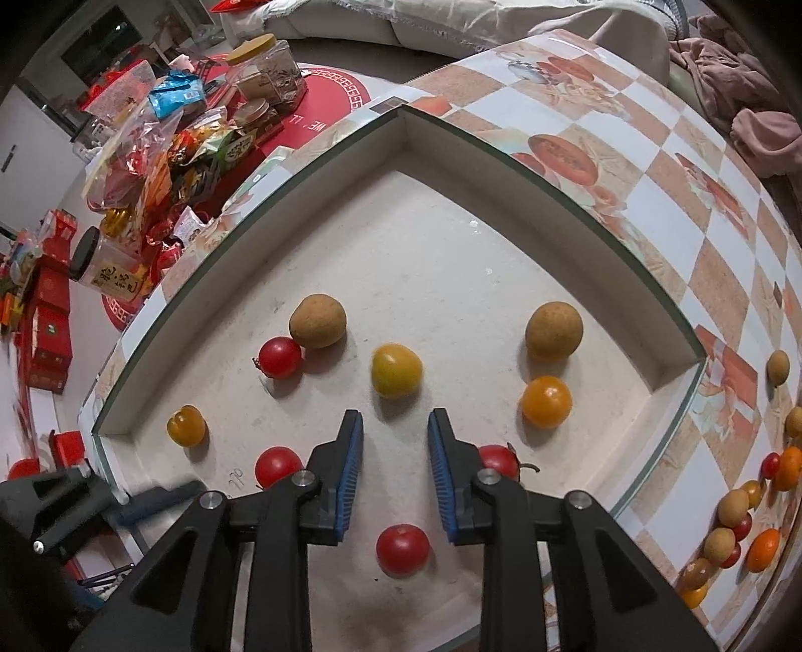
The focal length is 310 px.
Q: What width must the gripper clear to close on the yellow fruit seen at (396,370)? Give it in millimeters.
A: 20 millimeters
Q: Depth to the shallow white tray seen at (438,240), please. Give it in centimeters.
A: 14.8 centimeters
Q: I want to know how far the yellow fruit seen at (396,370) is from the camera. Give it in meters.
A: 0.119 meters
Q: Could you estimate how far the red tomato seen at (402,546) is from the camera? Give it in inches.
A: 4.0 inches
